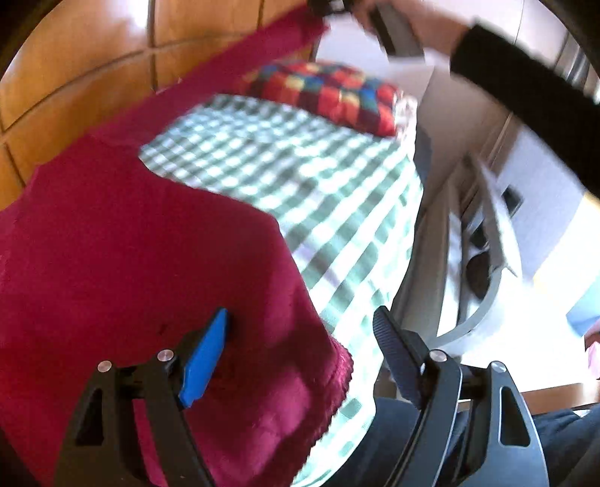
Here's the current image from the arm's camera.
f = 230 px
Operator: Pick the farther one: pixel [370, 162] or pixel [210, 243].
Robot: Pixel [370, 162]
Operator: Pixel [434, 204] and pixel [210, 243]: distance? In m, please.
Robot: 0.966 meters
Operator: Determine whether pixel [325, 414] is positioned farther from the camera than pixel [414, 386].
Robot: Yes
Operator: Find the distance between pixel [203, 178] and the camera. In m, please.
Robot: 0.237 meters
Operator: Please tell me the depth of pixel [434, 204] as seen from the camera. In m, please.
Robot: 0.861 meters
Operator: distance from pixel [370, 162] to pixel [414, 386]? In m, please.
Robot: 0.290 meters
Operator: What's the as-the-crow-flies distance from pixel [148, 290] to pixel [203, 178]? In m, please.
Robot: 0.143 meters
